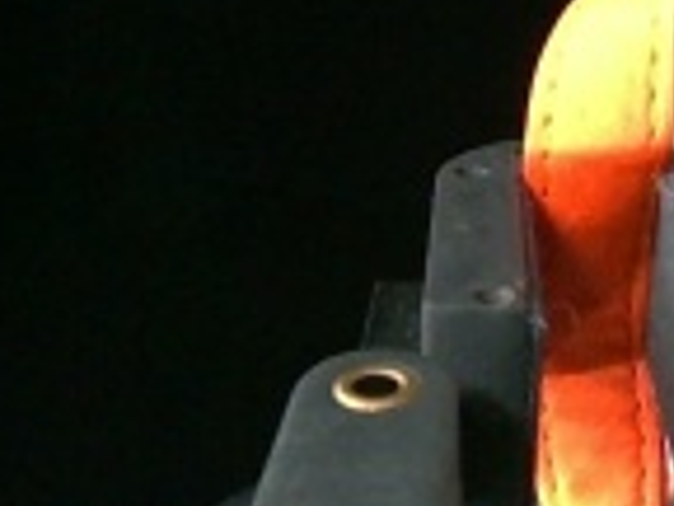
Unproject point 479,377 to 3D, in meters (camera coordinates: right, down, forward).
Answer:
(0.011, 0.009, 0.078)

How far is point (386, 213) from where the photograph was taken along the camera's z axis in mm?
1319

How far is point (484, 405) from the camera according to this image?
7.8 centimetres

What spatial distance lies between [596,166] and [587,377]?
0.025 m

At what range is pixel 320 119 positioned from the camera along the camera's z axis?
4.132 feet

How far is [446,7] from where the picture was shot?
4.137ft

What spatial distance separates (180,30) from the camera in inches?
46.63

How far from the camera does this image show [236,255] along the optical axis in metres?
1.280

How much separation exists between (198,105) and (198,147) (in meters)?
0.050

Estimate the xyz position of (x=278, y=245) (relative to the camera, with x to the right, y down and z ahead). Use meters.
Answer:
(-0.067, -0.011, 1.292)

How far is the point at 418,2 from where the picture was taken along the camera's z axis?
1.249 metres

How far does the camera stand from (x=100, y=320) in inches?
49.39

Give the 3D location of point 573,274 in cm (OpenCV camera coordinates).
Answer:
(2.6, 0.2, 11.0)

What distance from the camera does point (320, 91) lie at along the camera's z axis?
124.9 centimetres
